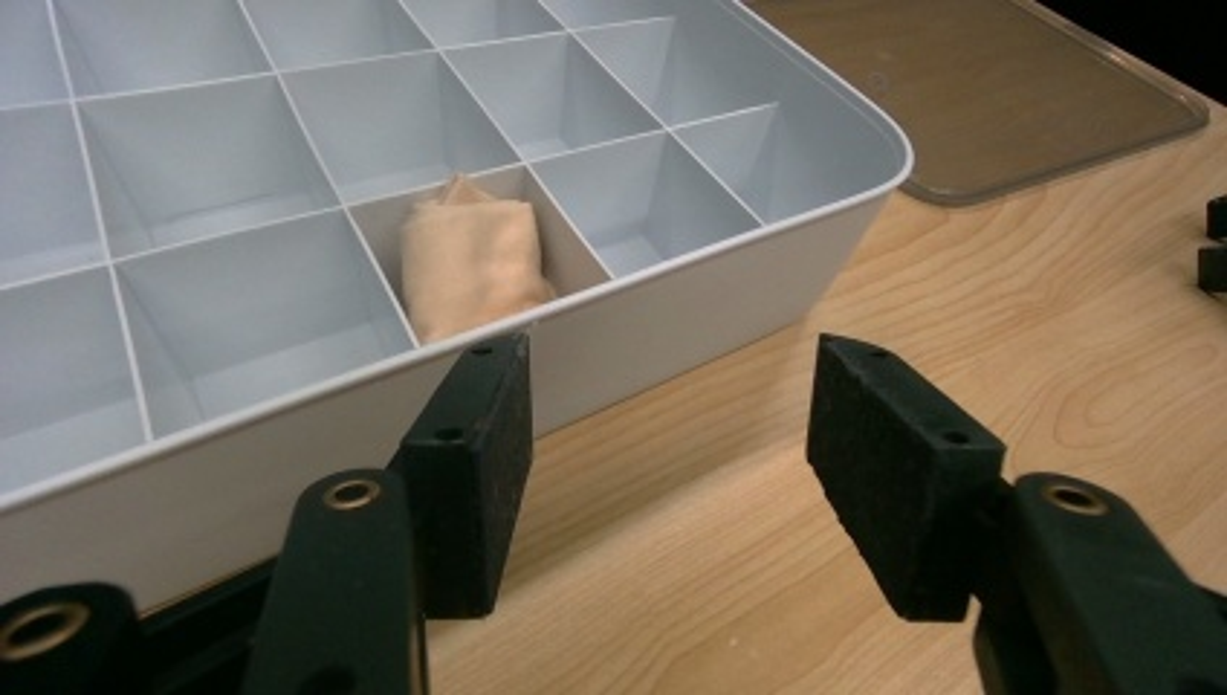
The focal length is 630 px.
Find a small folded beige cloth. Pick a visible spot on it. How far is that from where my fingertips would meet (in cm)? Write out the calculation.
Where the fingertips would meet: pixel (667, 389), depth ≈ 11.4 cm
Small folded beige cloth: pixel (470, 259), depth ≈ 19.3 cm
Forward = object depth - fingertip depth = 19.3 - 11.4 = 7.9 cm
Right of the fingertips ≈ -5.4 cm
Down from the fingertips ≈ -3.5 cm
Straight-line distance = √(forward² + right² + down²) = √(7.9² + (-5.4)² + (-3.5)²) = 10.2 cm
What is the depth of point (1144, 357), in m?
0.29
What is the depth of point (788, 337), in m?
0.27
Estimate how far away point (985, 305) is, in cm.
29.4
